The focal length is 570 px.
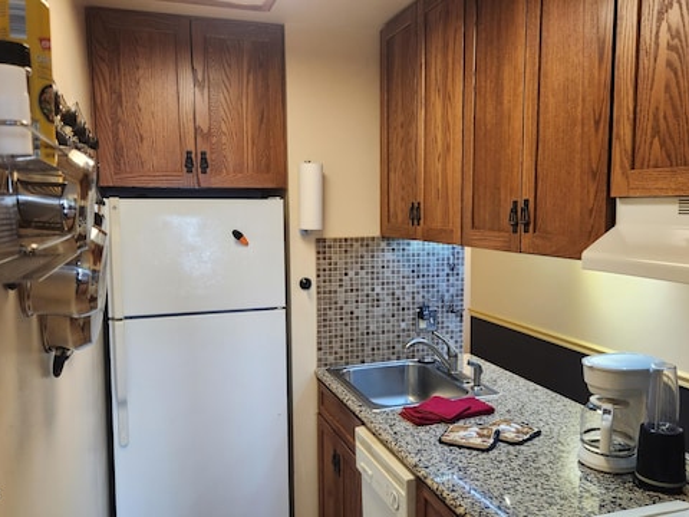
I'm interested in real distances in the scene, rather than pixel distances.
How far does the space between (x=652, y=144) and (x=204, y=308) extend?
1.84 meters

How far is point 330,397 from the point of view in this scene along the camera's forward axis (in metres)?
2.56

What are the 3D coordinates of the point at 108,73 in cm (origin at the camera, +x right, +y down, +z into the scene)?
(-99, -78, 239)

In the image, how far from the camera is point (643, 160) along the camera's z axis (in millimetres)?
1302

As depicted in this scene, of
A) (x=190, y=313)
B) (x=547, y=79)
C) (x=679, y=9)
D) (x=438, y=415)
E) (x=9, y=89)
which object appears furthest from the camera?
(x=190, y=313)

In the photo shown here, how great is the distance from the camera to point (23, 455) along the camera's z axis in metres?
1.12

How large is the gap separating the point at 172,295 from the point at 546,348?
7.01 ft

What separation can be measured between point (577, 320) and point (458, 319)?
727mm

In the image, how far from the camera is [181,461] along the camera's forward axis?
2.49 metres

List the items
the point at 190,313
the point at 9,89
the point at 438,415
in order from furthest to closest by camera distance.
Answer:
the point at 190,313
the point at 438,415
the point at 9,89

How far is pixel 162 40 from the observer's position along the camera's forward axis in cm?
244

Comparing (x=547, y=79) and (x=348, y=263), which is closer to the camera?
(x=547, y=79)

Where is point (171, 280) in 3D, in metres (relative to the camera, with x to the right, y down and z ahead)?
(-0.74, 0.10, 2.43)

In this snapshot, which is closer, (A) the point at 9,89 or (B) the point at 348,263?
(A) the point at 9,89

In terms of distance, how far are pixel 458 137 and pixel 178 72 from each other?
4.12 ft

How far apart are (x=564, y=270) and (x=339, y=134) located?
1555 mm

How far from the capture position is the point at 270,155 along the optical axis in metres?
2.62

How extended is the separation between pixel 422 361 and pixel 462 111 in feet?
4.16

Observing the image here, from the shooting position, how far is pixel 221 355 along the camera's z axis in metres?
2.52

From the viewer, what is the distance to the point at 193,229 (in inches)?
95.8

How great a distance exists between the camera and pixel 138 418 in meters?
2.42

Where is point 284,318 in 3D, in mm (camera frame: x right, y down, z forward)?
(-274, 274, 2608)

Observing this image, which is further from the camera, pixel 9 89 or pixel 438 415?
pixel 438 415
